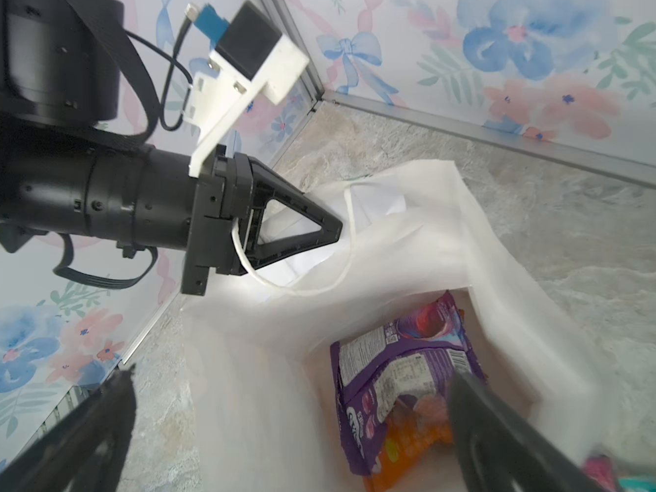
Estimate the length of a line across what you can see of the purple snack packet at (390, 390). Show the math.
True span ≈ 14.3 cm
Endpoints: (337, 415), (474, 353)
Span in pixels = √((474 - 337)² + (415 - 353)²) = 150 px
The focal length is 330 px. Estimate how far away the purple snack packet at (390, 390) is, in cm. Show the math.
Depth = focal length × true span / span in pixels = 330 × 14.3 / 150 = 31.5 cm
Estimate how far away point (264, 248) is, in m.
0.23
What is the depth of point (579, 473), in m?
0.06
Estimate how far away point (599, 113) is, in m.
0.39
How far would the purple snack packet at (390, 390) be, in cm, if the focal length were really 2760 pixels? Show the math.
Depth = focal length × true span / span in pixels = 2760 × 14.3 / 150 = 263.1 cm
